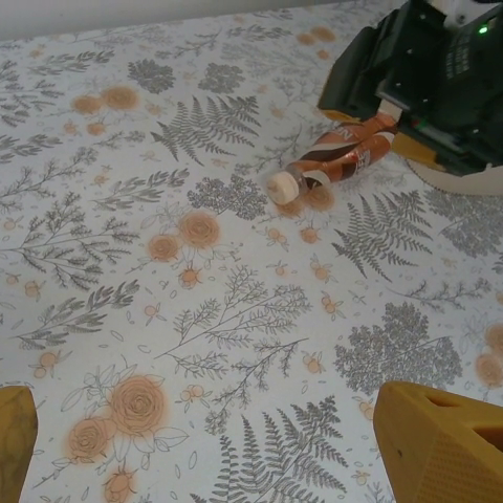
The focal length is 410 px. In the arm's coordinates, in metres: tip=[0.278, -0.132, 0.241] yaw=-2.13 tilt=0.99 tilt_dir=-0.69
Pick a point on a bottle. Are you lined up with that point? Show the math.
Bottle: at (353, 146)
Spot straight below the gripper: (142, 467)
Gap right in the picture ≈ 0.197 m
Gap up in the picture ≈ 0.298 m
Picture right, in the arm's axes = (cos(yaw), sin(yaw)) = (cos(-2.13), sin(-2.13)) = (-0.531, -0.848)
Picture up, in the arm's axes = (-sin(yaw), cos(yaw)) = (0.848, -0.531)
Move = gap right * picture right + gap up * picture up = 0.197 * (-0.531, -0.848) + 0.298 * (0.848, -0.531) = (0.148, -0.325) m
Goal = tip + move = (0.278, -0.132) + (0.148, -0.325) = (0.426, -0.457) m
Length of the move = sqrt(0.148^2 + (-0.325)^2) = 0.357 m
Lined up (within 0.02 m)? 0.357 >= 0.02, so no
